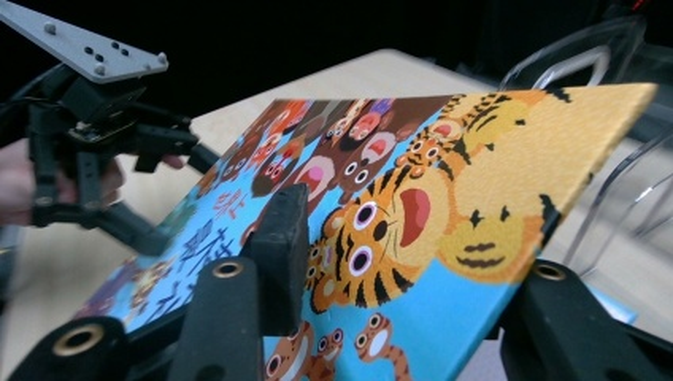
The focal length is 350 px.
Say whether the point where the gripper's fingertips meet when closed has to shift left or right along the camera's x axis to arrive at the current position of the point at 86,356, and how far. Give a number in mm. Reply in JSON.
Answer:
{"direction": "left", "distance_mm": 47}

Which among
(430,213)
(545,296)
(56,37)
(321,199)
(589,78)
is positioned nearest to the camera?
(545,296)

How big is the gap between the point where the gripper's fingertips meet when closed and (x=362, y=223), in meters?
0.012

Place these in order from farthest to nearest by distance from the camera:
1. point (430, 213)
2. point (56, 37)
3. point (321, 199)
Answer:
point (56, 37) → point (321, 199) → point (430, 213)

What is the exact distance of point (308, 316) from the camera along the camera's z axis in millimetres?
92

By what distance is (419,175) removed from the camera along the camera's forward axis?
0.312ft

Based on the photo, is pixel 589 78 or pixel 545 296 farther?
pixel 589 78

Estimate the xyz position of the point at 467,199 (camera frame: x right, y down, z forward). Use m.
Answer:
(0.030, 0.002, 0.079)

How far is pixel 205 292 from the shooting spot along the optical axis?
2.53 inches

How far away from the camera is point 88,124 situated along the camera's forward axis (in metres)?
0.223

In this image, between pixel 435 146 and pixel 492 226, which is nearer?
pixel 492 226

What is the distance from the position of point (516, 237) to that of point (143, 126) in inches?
10.92

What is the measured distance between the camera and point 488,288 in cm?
6.3

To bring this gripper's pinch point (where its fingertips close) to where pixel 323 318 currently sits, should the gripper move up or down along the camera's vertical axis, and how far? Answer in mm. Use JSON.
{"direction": "down", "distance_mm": 26}

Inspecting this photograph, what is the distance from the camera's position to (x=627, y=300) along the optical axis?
0.246 meters

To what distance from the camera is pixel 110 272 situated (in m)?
0.318

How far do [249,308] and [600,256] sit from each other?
12.38 inches

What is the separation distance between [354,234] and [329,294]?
0.061 feet

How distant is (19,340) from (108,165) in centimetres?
16.5

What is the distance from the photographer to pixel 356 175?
0.134m

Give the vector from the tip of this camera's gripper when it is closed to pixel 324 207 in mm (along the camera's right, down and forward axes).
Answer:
(-13, 0, 22)

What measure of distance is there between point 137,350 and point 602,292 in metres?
0.304

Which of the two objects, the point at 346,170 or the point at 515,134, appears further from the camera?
the point at 346,170

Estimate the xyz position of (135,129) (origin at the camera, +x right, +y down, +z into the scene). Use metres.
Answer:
(-0.151, -0.046, 0.259)

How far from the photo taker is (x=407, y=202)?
9.2 centimetres

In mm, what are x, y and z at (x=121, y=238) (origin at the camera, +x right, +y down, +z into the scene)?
(-132, 30, 212)

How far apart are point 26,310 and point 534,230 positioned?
1.289ft
